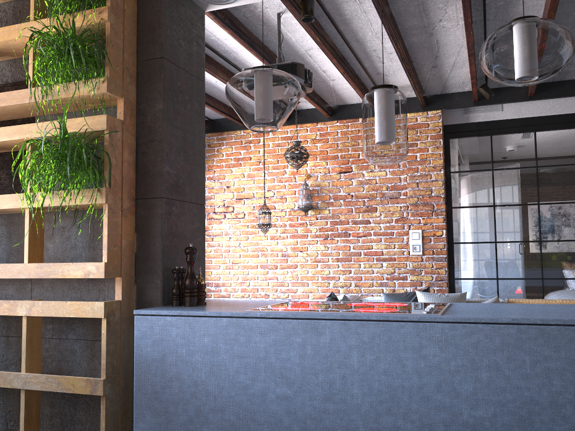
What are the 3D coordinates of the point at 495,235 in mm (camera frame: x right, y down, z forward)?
(2134, 209, 5595)

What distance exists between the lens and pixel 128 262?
2541 mm

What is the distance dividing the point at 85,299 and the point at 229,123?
410 centimetres

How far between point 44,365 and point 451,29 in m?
3.48

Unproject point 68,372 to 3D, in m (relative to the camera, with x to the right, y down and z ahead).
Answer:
(-1.06, 0.76, 2.68)

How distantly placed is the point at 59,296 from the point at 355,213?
3.73 meters

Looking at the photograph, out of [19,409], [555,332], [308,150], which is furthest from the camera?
[308,150]

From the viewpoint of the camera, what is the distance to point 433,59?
4.67 metres

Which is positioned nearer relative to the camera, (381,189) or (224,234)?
(381,189)

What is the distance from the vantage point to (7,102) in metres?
2.66

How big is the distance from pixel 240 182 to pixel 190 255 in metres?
3.99

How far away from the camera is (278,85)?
8.14ft

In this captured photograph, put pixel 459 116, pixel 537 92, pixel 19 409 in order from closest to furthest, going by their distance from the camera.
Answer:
pixel 19 409 < pixel 537 92 < pixel 459 116

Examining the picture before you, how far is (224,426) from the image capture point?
2149 millimetres

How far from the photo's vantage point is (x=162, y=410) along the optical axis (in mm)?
2251

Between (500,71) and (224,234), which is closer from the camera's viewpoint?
(500,71)

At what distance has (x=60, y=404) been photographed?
2.69 metres

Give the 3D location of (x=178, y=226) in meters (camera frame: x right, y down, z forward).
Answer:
(-0.53, 0.05, 2.69)

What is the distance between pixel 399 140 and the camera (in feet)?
7.61

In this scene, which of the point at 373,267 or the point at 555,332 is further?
the point at 373,267

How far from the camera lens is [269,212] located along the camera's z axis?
5962mm

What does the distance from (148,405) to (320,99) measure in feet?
13.3

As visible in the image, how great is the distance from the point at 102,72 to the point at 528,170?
4.45 metres
